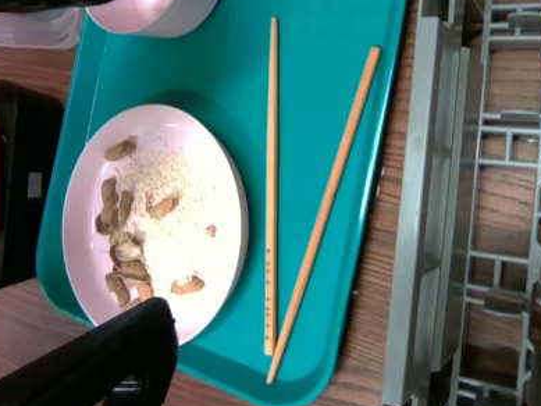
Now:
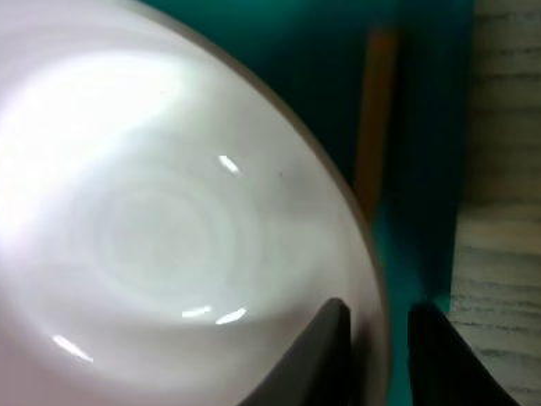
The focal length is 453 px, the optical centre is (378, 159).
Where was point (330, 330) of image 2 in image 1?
on the gripper
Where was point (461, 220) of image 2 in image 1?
[398, 120]
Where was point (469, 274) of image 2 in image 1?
[399, 144]
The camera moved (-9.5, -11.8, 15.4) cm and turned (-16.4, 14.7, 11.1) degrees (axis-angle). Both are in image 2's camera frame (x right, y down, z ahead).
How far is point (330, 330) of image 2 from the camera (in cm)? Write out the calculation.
Same point in image 1: it moves with the camera, so can't triangulate
Depth ≈ 7.8 cm
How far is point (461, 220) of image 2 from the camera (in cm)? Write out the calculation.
Same point in image 1: (398, 120)
Lens distortion: small
Without the rotation = (398, 120) rotated by (16.4, -14.7, -11.1) degrees = (255, -12)
Parallax in y = -12 − 220 = -232 px
Pixels from centre = -12 − 159 = -171 px
Depth = (focal length × move down − pixels from centre × move ahead) / parallax = (453 × (-11.8) − (-171) × 15.4) / (-232) = (-5345.4 − (-2633.4)) / (-232) = -2712 / (-232) = 11.7 cm
